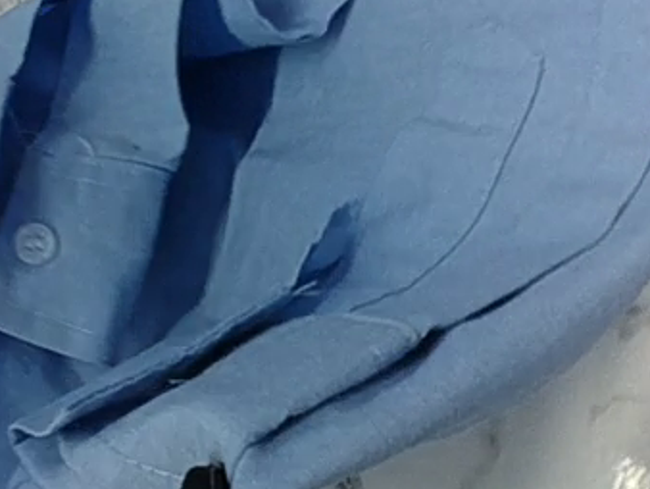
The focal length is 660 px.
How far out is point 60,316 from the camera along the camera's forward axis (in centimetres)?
15.8

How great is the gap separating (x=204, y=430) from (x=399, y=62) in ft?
0.392

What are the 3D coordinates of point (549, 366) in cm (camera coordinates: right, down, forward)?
(5.0, 2.8, 14.2)

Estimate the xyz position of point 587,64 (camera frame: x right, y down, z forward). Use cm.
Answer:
(6.6, -4.2, 15.1)

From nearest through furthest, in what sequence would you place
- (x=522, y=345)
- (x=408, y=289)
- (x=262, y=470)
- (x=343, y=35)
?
(x=262, y=470)
(x=522, y=345)
(x=408, y=289)
(x=343, y=35)

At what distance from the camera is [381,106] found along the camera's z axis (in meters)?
0.184

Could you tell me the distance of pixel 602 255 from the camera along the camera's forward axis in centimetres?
14.0

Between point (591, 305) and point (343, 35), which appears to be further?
point (343, 35)

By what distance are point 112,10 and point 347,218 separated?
0.090 metres

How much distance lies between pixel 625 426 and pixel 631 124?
73mm

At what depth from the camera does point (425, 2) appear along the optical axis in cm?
17.3

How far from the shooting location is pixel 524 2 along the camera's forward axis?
0.159 meters

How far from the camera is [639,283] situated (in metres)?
0.143

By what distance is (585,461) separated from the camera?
0.158 meters

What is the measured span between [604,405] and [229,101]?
0.472 feet

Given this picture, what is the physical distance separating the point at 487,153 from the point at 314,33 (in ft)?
0.205

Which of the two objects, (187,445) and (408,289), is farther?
(408,289)

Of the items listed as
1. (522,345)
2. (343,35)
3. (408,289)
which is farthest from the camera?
(343,35)

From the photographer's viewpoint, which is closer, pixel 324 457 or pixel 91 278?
pixel 324 457

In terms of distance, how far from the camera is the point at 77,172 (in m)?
0.167

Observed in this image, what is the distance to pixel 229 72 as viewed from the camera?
0.681 feet

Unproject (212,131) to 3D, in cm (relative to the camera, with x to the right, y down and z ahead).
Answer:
(-3.6, -3.6, 20.7)

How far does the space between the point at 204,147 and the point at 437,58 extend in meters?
0.078
